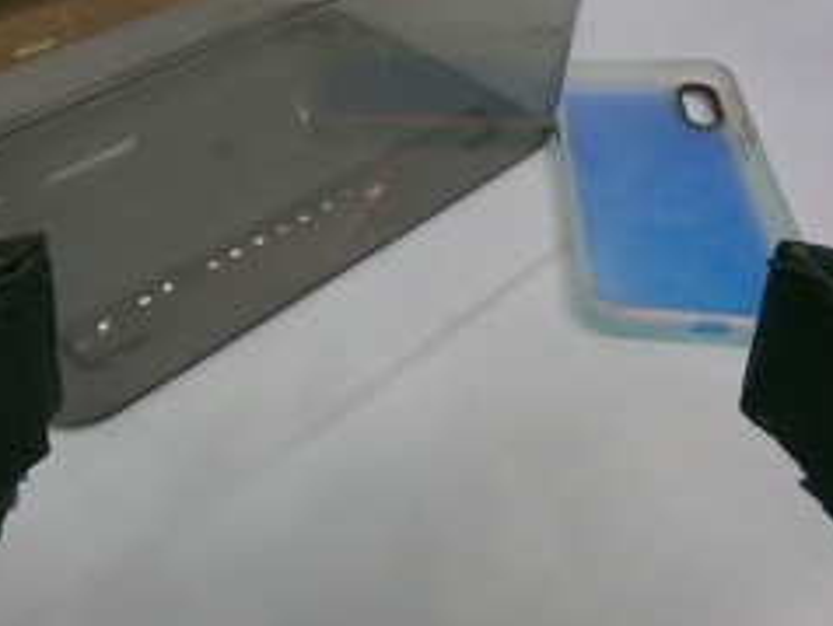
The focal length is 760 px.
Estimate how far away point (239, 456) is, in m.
0.206
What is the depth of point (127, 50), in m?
0.353
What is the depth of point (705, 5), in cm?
38.0
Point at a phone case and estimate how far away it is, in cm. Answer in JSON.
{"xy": [680, 218], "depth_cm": 26.9}
